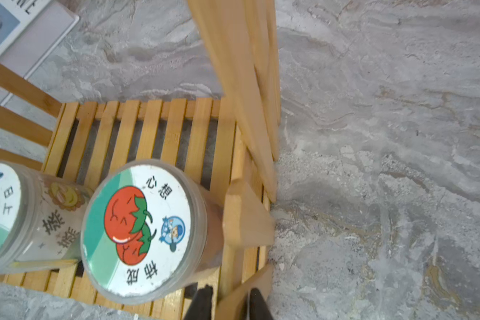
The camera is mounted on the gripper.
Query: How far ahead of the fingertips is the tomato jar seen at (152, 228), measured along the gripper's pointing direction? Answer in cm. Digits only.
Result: 5.5
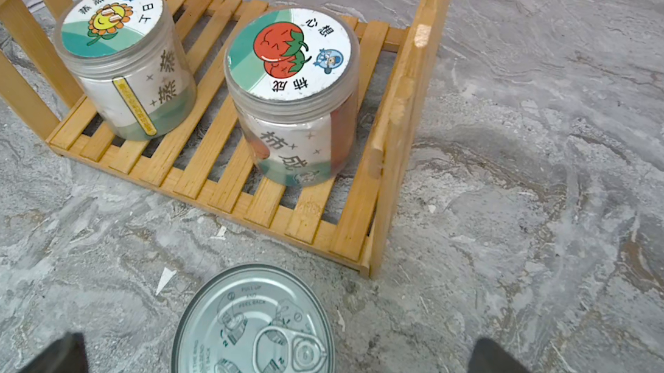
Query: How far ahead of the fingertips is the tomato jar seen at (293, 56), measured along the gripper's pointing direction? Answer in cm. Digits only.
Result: 17.9
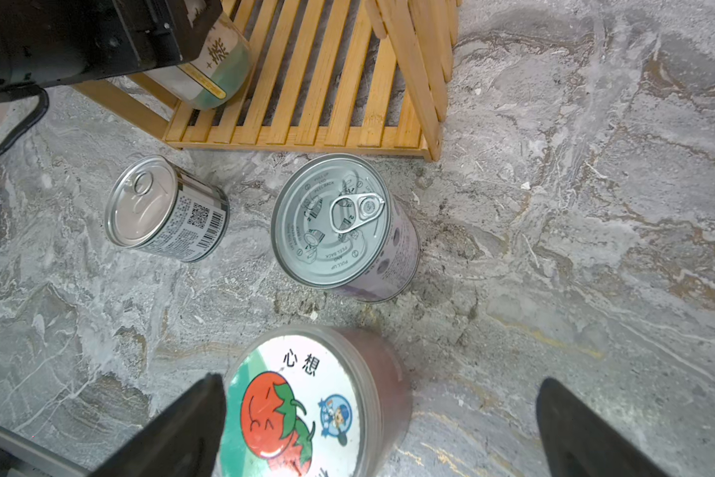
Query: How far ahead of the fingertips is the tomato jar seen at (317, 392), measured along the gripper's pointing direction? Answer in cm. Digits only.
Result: 4.1
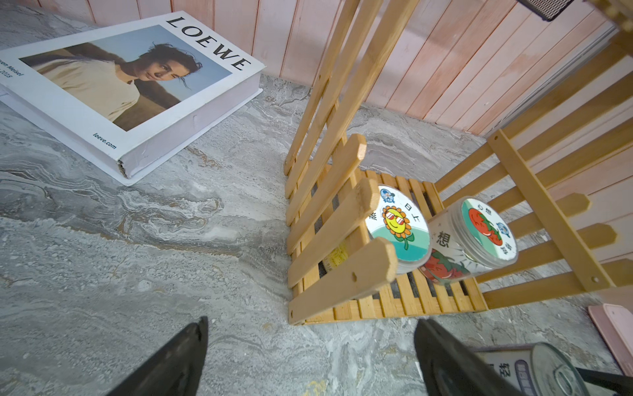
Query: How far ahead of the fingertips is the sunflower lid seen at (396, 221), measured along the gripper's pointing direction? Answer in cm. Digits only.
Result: 11.4
